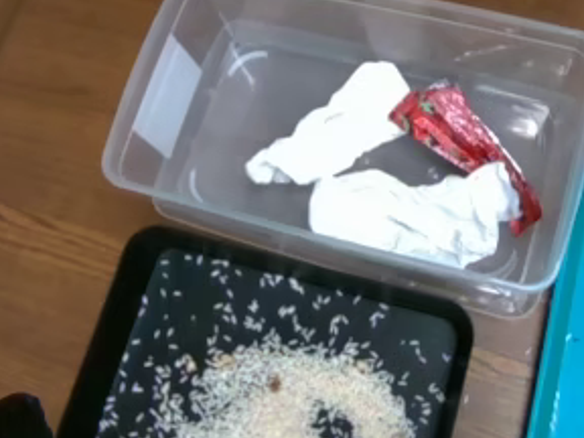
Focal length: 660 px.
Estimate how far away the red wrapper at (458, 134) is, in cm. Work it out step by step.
True span ≈ 13.6 cm
Edges: (412, 92), (543, 213)
Span in pixels = √((543 - 412)² + (213 - 92)²) = 178 px
Depth = focal length · true span / span in pixels = 660 · 13.6 / 178 = 50.4 cm
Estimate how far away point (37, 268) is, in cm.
54.2
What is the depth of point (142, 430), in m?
0.495
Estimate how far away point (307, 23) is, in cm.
53.2
